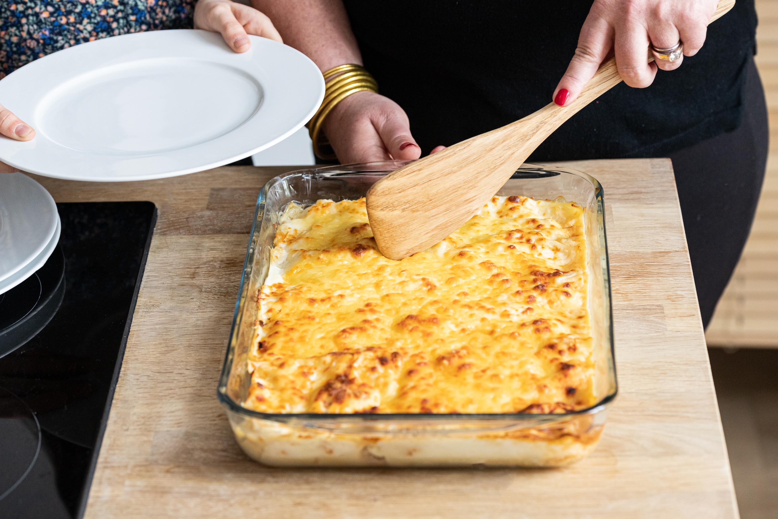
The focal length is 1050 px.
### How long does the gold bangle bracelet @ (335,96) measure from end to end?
7.6 centimetres

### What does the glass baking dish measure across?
20.7 centimetres

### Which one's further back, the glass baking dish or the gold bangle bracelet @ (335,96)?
the gold bangle bracelet

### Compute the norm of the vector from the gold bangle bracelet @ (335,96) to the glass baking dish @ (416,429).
34.5 centimetres

